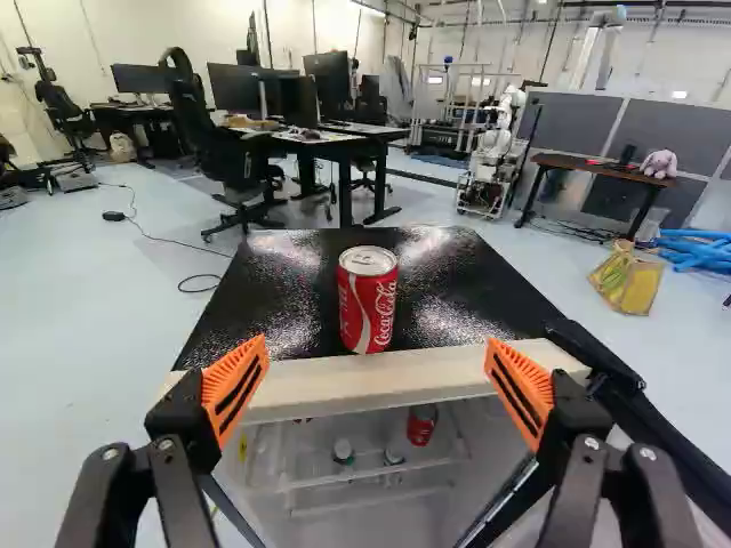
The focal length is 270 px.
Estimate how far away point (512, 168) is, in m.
2.752
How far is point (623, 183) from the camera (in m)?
2.544
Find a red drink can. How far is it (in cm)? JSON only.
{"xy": [368, 298], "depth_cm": 25.3}
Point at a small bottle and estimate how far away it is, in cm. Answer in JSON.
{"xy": [343, 453], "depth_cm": 60.5}
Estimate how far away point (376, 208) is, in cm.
270.5
